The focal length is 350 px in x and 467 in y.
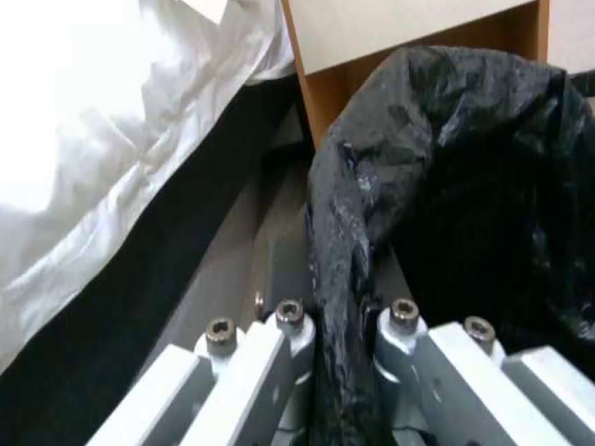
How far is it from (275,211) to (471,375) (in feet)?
2.850

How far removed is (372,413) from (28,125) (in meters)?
0.271

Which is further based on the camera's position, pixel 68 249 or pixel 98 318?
pixel 98 318

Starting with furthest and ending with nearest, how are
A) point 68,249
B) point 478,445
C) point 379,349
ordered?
point 68,249 → point 379,349 → point 478,445

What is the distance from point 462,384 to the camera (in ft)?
0.233

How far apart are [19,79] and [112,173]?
0.288 feet

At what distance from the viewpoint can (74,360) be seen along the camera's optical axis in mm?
305

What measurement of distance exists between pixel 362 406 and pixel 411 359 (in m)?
0.015

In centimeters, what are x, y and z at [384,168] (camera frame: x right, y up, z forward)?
(3.0, 1.4, 11.8)

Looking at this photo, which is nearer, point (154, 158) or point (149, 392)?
point (149, 392)

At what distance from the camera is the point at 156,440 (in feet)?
0.222

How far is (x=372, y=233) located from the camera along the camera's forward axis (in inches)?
4.35

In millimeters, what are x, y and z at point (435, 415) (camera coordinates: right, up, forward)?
(33, -34, 81)

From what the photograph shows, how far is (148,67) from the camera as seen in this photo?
1.129 ft

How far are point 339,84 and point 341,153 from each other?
2.574 feet

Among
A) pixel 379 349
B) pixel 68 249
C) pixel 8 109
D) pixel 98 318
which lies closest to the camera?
pixel 379 349

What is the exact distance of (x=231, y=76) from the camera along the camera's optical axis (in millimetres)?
477

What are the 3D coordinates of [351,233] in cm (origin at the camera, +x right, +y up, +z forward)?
(1.6, -0.2, 10.2)

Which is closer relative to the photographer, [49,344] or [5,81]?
[5,81]

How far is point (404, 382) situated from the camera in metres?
0.090

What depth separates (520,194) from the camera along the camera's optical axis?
16.3 cm

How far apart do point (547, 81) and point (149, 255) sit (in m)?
0.378

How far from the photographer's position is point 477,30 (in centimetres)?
61.7
